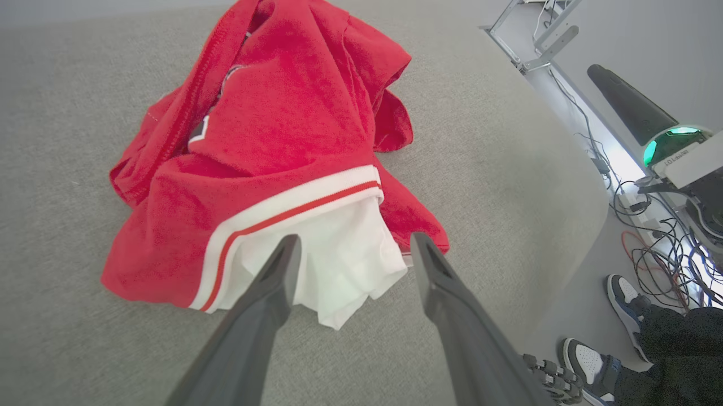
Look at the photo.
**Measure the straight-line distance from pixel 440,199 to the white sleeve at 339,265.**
15.9 centimetres.

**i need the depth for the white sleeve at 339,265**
15.3 centimetres.

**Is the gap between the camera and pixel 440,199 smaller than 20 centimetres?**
No.

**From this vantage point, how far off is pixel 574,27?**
121.8 centimetres.

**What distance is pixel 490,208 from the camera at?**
30.3 centimetres.

